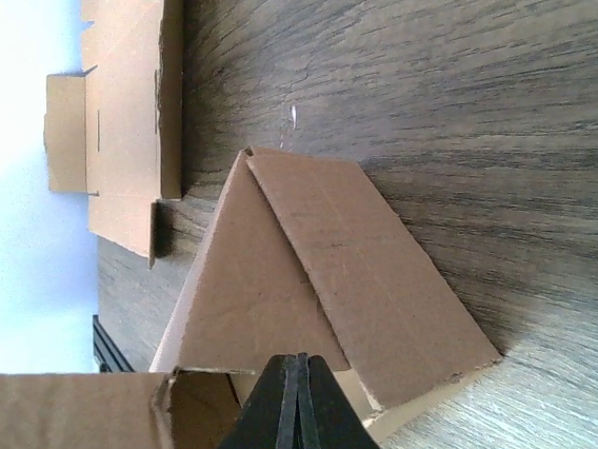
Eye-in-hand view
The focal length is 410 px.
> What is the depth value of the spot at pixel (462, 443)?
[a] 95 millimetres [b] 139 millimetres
[b]
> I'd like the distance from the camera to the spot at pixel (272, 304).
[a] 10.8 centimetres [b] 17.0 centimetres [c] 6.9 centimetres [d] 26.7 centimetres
[a]
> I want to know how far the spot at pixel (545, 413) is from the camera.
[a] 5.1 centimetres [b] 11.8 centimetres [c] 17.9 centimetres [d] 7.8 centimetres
[b]
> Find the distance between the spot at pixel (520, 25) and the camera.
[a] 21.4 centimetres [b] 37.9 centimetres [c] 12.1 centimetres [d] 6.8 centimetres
[c]
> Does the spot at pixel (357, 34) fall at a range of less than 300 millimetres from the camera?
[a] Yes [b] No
[a]
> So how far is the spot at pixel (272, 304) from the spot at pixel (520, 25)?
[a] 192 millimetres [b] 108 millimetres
[b]
